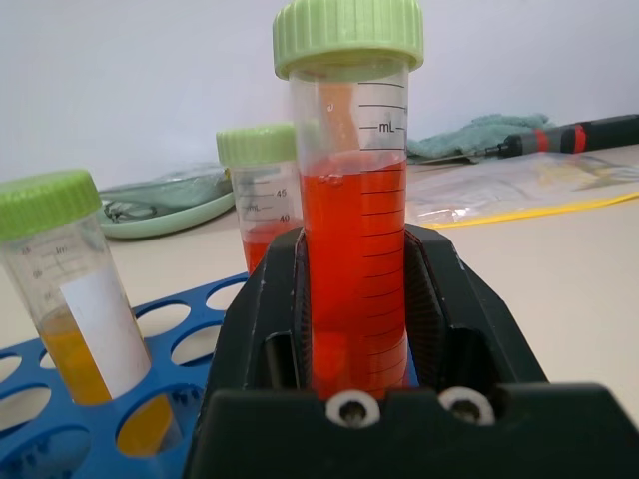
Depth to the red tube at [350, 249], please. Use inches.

3.4 in

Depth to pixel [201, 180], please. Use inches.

18.1 in

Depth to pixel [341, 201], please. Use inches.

3.3 in

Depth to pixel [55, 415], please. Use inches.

5.0 in

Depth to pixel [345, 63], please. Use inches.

3.0 in

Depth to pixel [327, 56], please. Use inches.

2.9 in

